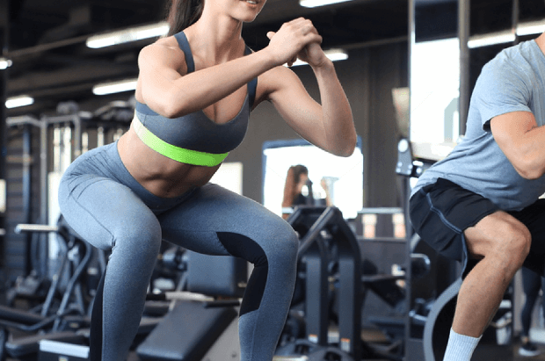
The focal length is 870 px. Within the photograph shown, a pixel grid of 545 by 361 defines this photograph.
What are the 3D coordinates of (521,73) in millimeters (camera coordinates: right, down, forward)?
(634, -273, 2208)

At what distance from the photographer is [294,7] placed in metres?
8.45

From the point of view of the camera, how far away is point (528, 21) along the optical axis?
5.11m

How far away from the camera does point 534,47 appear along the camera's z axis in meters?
2.31

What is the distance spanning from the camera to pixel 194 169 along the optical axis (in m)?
1.91

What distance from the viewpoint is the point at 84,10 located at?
10633 millimetres

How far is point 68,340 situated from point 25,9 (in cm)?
712

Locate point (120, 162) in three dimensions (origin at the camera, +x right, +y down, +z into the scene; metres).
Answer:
(-0.34, -0.04, 1.99)

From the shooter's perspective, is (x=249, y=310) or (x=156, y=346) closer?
(x=249, y=310)

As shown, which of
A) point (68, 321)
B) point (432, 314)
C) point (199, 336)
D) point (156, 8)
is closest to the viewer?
point (432, 314)

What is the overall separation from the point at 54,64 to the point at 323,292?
776cm

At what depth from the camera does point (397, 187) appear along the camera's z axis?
829cm

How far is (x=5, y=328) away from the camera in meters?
5.54

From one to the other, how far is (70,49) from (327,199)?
207 inches

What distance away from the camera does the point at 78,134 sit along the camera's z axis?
891cm

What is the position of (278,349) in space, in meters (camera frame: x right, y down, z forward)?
(0.03, 0.80, 4.14)

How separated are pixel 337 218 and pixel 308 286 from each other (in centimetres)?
39

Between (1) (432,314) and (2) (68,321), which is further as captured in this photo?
(2) (68,321)

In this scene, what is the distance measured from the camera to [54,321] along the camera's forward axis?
544 cm

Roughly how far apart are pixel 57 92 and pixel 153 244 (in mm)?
9999

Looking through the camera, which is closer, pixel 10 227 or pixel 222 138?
pixel 222 138

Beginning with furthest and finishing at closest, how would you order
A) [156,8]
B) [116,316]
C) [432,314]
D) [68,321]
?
[156,8] → [68,321] → [432,314] → [116,316]

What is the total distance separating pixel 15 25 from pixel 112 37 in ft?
3.66
